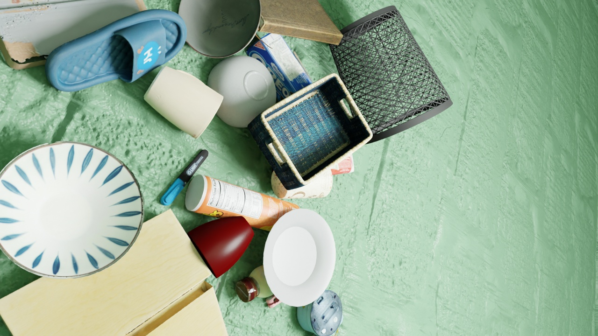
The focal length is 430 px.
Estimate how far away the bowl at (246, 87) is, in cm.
78.7
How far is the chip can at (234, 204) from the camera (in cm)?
76.1
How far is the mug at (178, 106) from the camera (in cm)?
70.2
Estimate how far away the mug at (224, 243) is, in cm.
70.9
